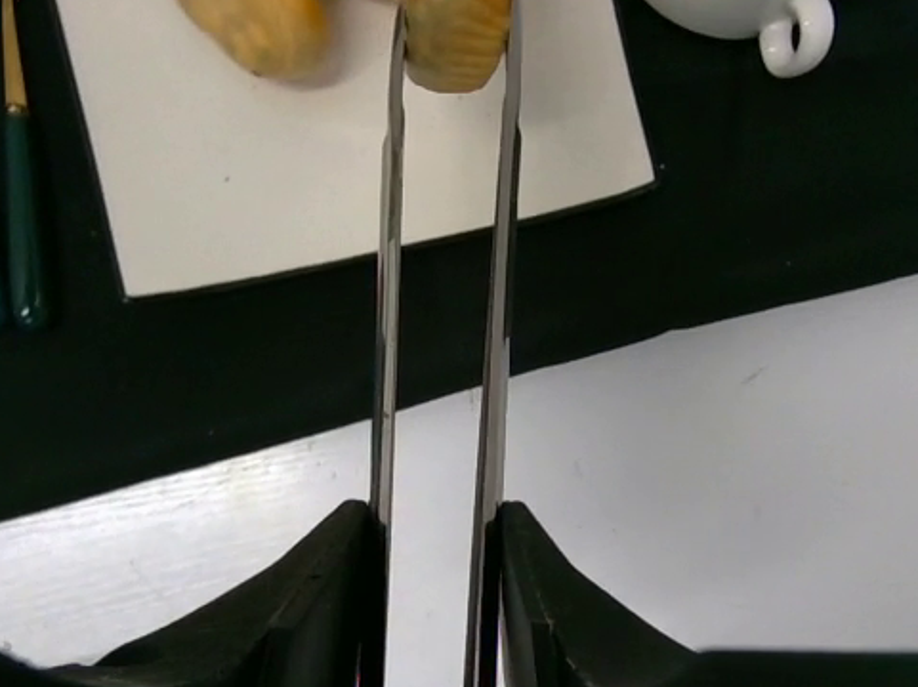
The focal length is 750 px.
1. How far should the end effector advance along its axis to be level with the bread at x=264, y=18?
19.3 cm
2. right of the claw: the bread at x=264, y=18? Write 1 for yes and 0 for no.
0
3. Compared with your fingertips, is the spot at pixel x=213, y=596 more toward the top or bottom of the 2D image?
bottom
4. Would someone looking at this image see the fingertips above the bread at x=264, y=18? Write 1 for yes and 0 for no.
0
